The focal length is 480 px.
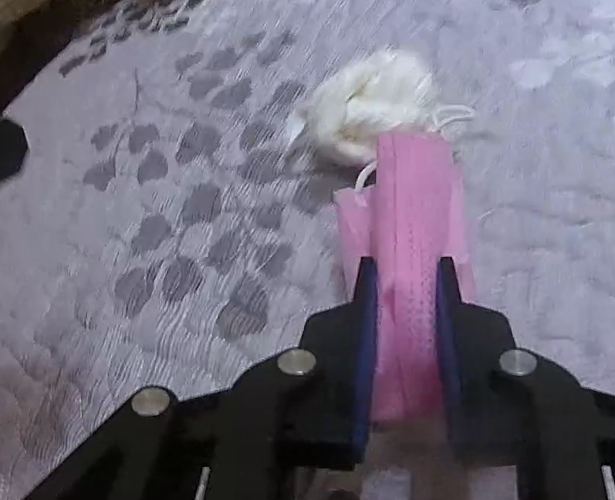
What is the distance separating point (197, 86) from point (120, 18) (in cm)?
19.1

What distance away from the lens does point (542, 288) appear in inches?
5.81

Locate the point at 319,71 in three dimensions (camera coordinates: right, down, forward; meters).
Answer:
(0.005, -0.099, 0.251)

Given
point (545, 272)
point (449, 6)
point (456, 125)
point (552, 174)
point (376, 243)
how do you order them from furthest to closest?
point (449, 6), point (456, 125), point (552, 174), point (545, 272), point (376, 243)

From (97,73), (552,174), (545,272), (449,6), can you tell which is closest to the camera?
(545,272)

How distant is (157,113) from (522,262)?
221mm

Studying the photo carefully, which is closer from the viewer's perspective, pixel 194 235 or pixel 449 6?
pixel 194 235

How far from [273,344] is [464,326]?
0.297 feet

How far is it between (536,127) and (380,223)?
109 millimetres

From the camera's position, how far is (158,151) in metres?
0.25

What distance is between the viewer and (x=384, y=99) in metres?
0.18

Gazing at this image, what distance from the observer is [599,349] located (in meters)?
0.13

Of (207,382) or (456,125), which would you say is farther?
(456,125)

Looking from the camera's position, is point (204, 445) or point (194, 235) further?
point (194, 235)

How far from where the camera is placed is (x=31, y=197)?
0.26m

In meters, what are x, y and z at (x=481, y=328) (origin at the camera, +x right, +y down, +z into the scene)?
(0.033, 0.016, 0.087)

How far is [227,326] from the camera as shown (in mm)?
176

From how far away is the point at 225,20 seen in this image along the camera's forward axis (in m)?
0.32

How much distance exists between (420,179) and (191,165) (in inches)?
5.43

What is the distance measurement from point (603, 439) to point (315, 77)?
231 millimetres

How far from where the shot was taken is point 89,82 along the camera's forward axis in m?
0.32

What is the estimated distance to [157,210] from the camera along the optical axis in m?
0.22

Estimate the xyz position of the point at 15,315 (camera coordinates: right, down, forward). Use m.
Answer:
(-0.151, 0.040, 0.208)
